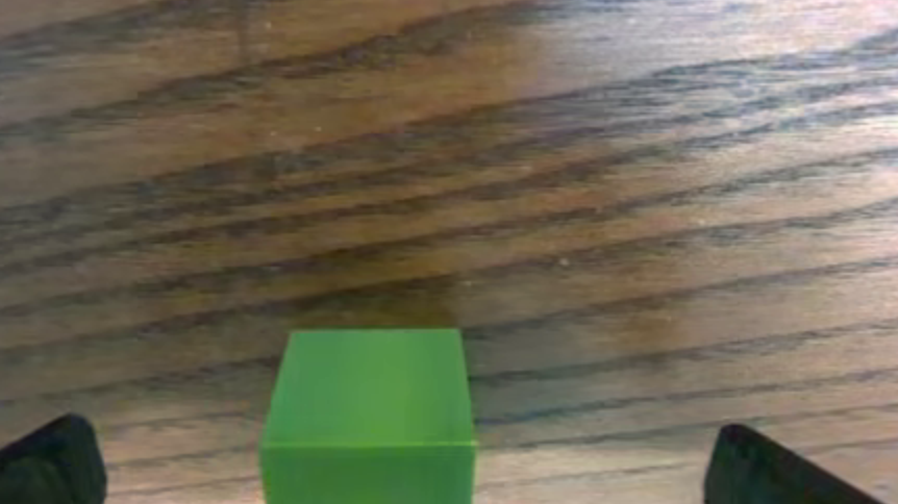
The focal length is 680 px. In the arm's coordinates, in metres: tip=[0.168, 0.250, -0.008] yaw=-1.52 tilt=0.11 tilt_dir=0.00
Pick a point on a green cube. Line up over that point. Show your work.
Green cube: at (369, 446)
Spot straight below the gripper: (403, 457)
Error right in the image: about -0.003 m
Error up in the image: about 0.015 m
Image right, in the arm's axes = (cos(yaw), sin(yaw)) = (cos(-1.52), sin(-1.52)) = (0.051, -0.999)
Image up, in the arm's axes = (-sin(yaw), cos(yaw)) = (0.999, 0.051)
Move = error right * image right + error up * image up = -0.003 * (0.051, -0.999) + 0.015 * (0.999, 0.051) = (0.015, 0.004) m
New position = tip + move = (0.168, 0.250) + (0.015, 0.004) = (0.183, 0.254) m
Distance to move = sqrt(0.015^2 + 0.004^2) = 0.016 m
Lined up before moving (within 0.02 m)? 0.016 < 0.02, so yes
